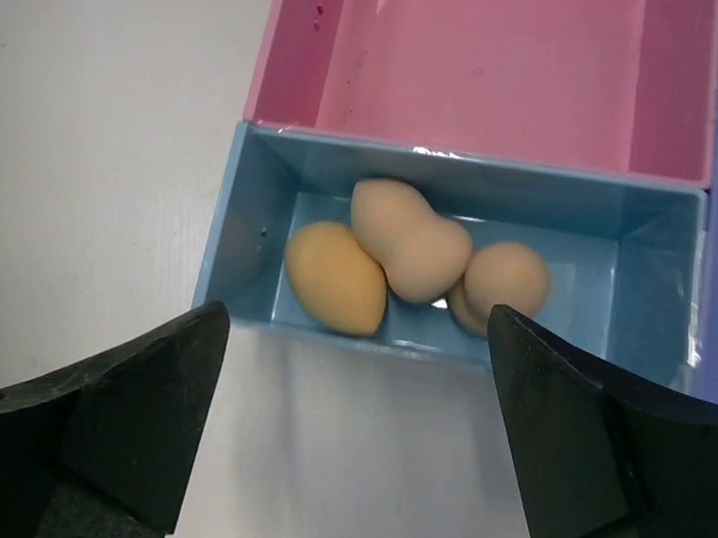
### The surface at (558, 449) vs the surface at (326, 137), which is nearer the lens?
The surface at (558, 449).

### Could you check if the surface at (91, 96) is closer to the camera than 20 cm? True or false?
False.

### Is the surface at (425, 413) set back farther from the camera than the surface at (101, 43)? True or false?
False.

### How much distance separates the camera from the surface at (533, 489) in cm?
Roughly 10.8 cm.

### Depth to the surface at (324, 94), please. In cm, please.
Roughly 25.7 cm.

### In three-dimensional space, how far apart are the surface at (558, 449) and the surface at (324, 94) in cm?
Roughly 21.5 cm.

